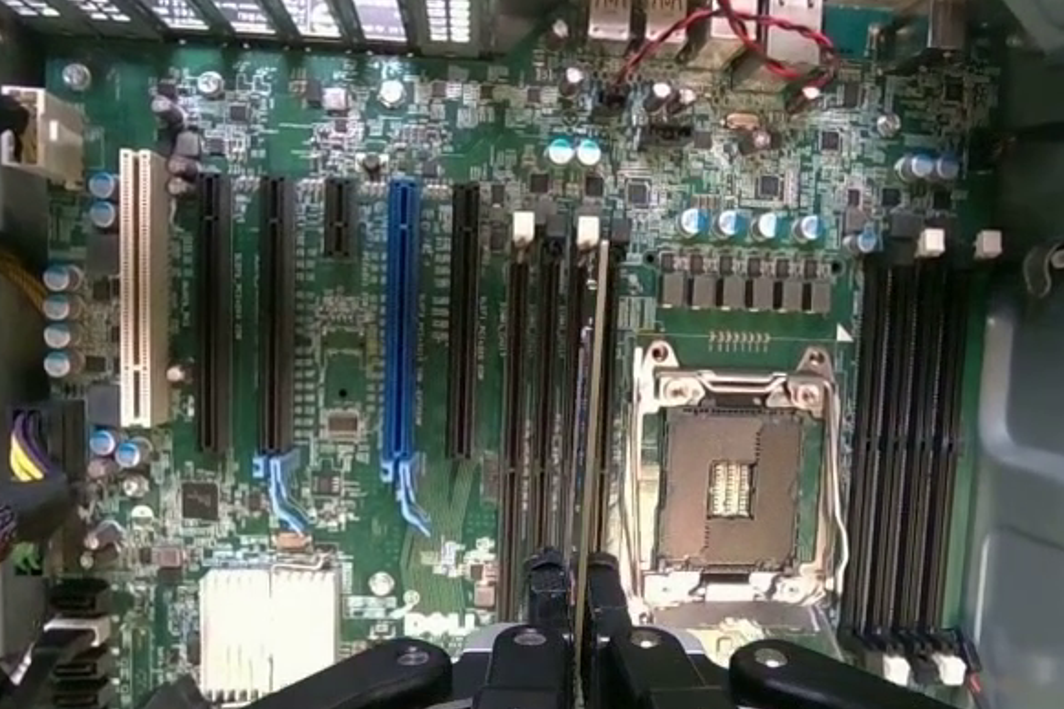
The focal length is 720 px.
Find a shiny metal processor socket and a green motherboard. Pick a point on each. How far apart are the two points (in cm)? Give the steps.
Shiny metal processor socket: at (735, 462), depth ≈ 25.3 cm
Green motherboard: at (352, 391), depth ≈ 24.3 cm
Offset across the image ≈ 13.5 cm
Depth offset = 25.3 - 24.3 = 1.0 cm
Total distance = sqrt(offset across the image^2 + depth offset^2) = sqrt(13.5^2 + 1.0^2) = 13.5 cm
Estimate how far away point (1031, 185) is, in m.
0.237
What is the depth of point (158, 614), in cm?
24.4
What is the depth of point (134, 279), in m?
0.221
